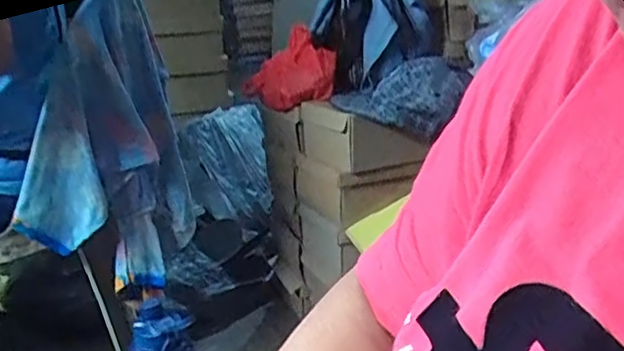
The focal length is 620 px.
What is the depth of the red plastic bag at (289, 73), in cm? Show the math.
Edge pixels: (305, 25), (246, 95)
Actual span ≈ 18.0 cm
Apparent span = √((305 − 246)² + (95 − 25)²) = 92 px
Distance from the camera = focal length × actual span / apparent span = 620 × 18.0 / 92 = 121.3 cm
